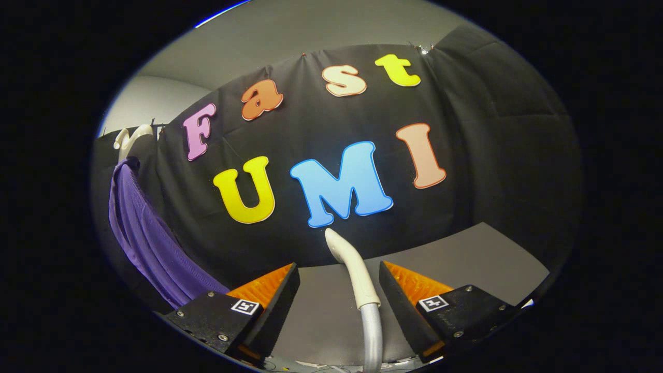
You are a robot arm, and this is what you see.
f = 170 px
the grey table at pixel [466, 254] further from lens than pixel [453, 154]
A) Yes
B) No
B) No
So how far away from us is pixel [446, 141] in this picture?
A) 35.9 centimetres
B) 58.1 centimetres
B) 58.1 centimetres
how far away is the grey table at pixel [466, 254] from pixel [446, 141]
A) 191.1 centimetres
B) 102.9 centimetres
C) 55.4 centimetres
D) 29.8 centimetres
C) 55.4 centimetres
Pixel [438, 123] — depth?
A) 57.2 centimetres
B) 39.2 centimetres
A) 57.2 centimetres
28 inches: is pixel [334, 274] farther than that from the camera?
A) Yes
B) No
B) No
